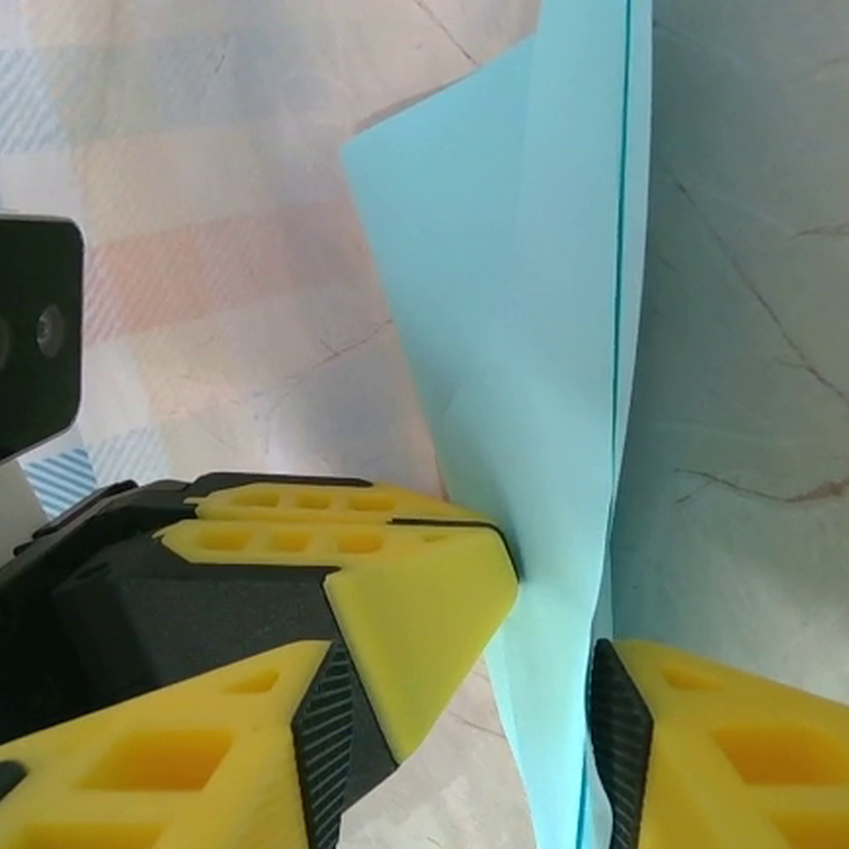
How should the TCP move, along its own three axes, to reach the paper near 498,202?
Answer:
5 millimeters to the right / 45 millimeters up / 56 millimeters forward.
